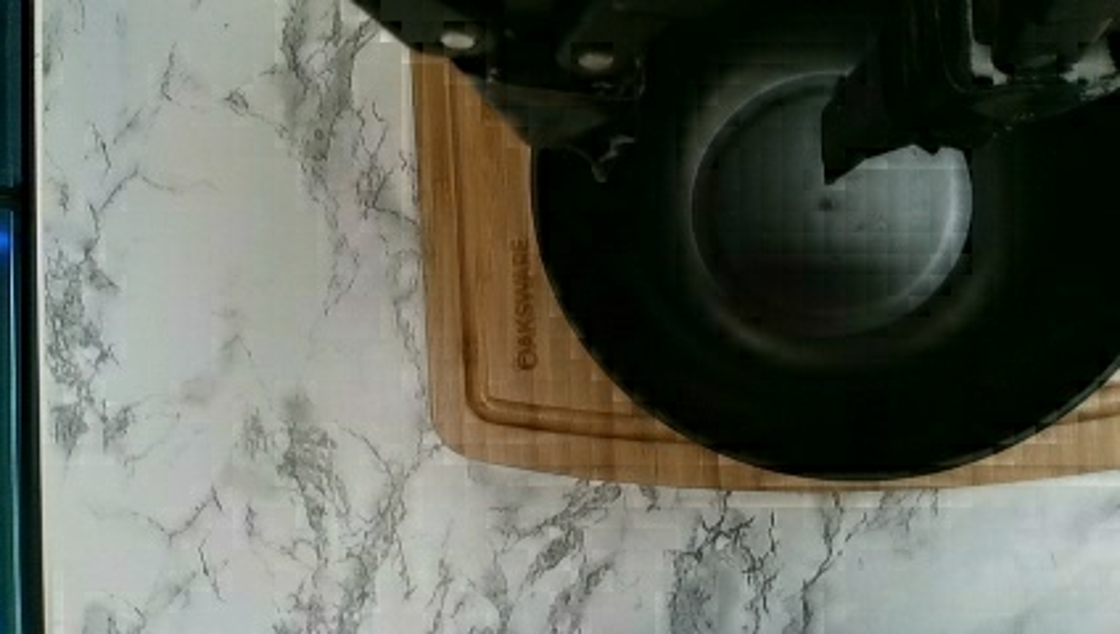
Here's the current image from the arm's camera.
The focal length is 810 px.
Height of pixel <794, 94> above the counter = 19mm
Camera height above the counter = 309mm
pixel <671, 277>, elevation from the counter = 27mm
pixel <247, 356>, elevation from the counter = 0mm
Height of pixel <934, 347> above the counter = 28mm
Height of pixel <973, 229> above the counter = 19mm
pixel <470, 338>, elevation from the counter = 20mm
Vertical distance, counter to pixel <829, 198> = 18mm
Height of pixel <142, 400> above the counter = 0mm
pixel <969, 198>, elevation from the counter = 18mm
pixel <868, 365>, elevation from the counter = 26mm
